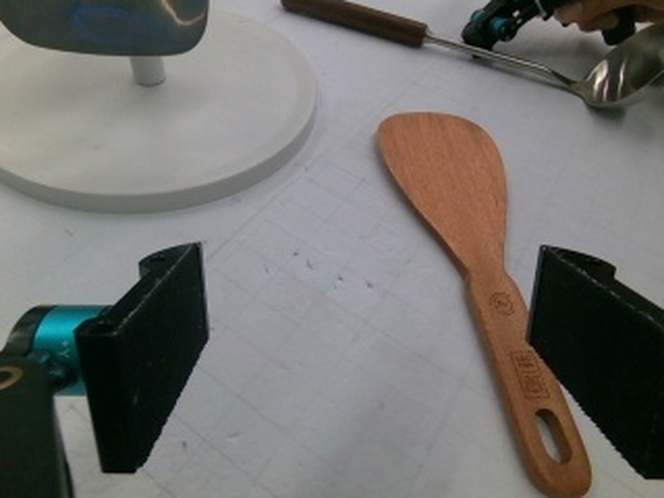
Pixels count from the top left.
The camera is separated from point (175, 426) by 16 centimetres.
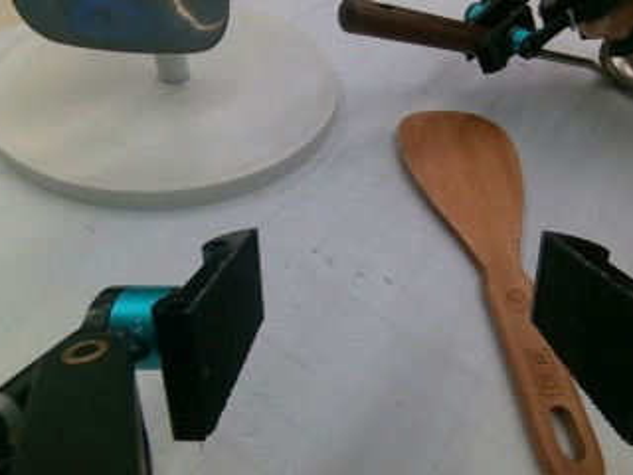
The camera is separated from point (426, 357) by 18 centimetres.
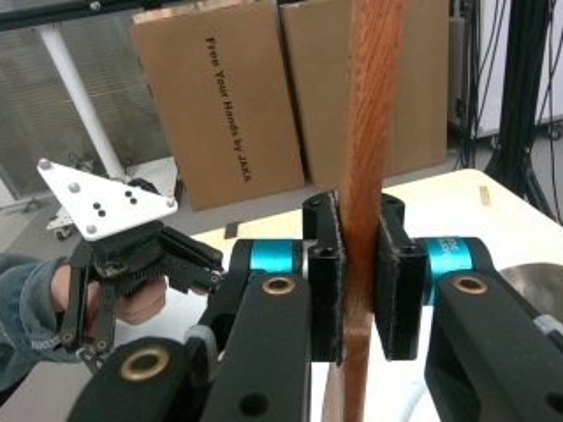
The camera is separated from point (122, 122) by 268 centimetres.
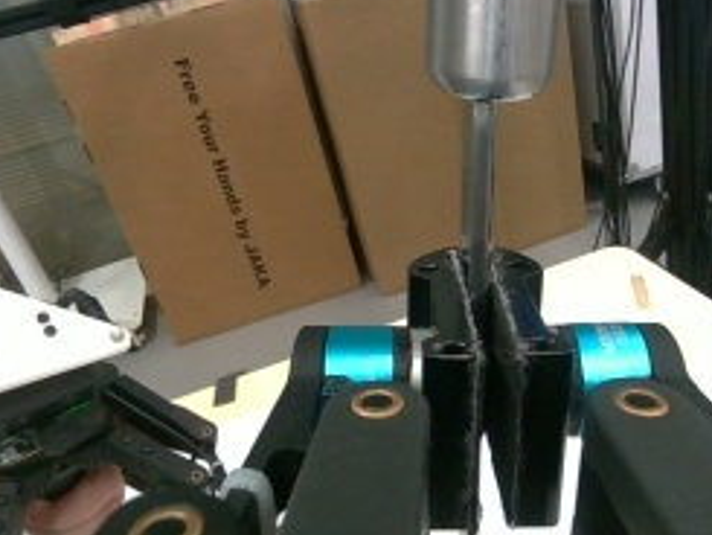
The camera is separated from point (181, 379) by 192 centimetres.
